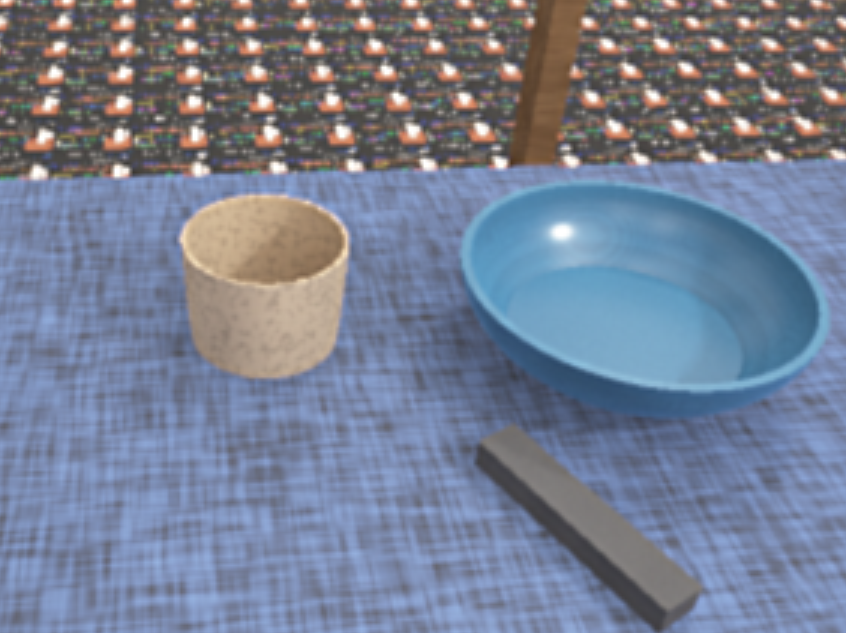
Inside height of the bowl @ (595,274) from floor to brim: 31 millimeters
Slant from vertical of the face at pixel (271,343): 4°
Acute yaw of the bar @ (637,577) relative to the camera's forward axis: 44°
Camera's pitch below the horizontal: 37°
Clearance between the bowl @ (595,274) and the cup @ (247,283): 46 millimeters
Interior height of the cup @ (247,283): 43 millimeters
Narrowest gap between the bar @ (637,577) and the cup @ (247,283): 77 millimeters
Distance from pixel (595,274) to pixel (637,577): 173 millimeters
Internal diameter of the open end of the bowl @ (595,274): 137 millimeters
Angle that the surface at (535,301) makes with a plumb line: 89°
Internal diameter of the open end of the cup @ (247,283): 62 millimeters
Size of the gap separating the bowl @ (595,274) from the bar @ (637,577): 20 millimeters
